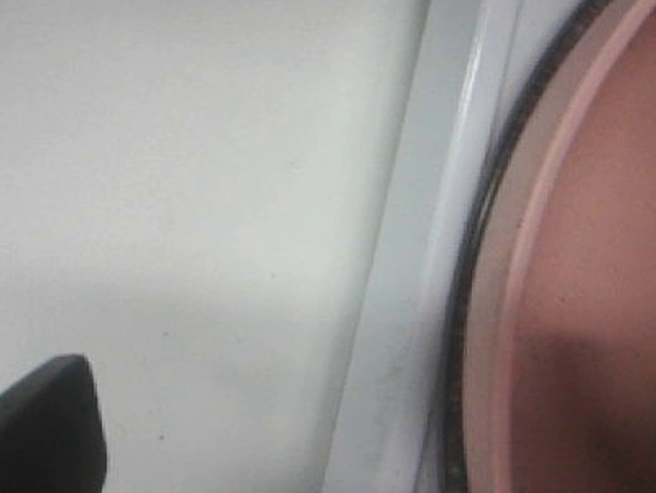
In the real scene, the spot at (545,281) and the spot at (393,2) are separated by 83mm, point to point.
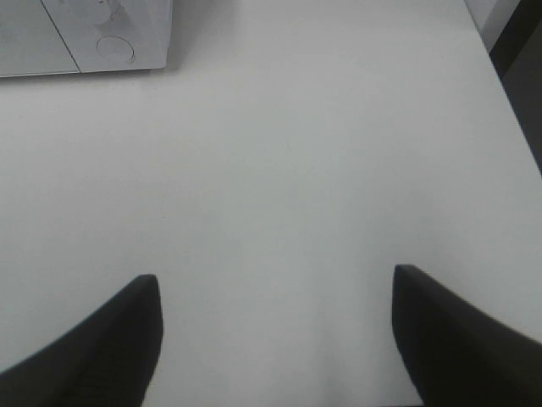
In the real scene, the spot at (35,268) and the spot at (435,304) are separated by 360mm, point to point.
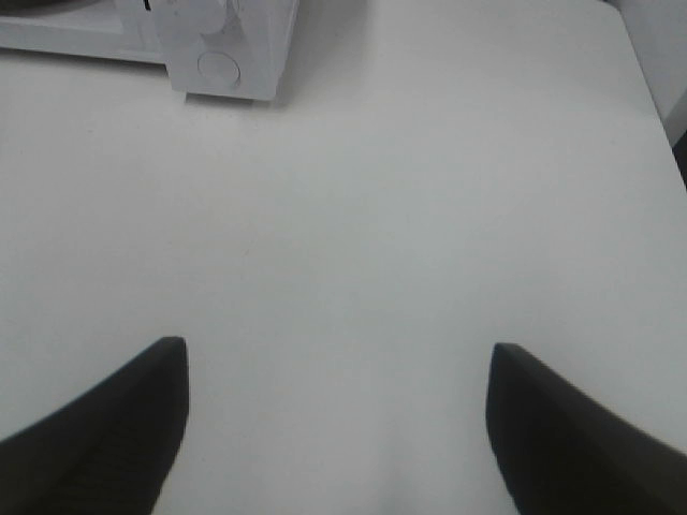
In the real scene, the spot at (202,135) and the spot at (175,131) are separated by 22mm, point to point.
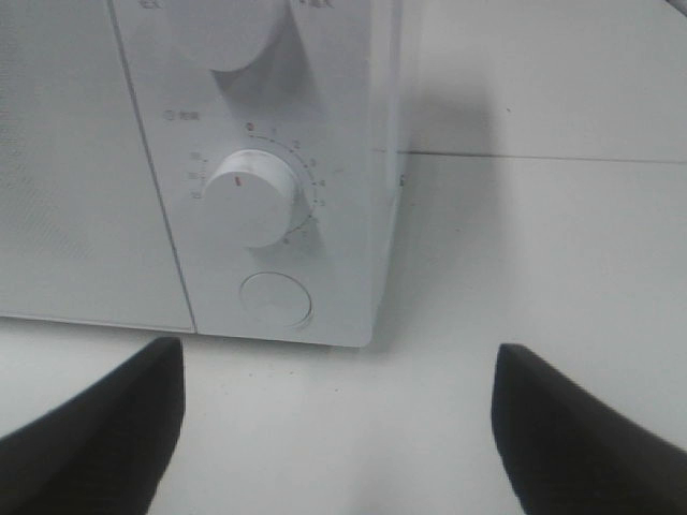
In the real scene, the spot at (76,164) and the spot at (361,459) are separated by 176mm, point to point.
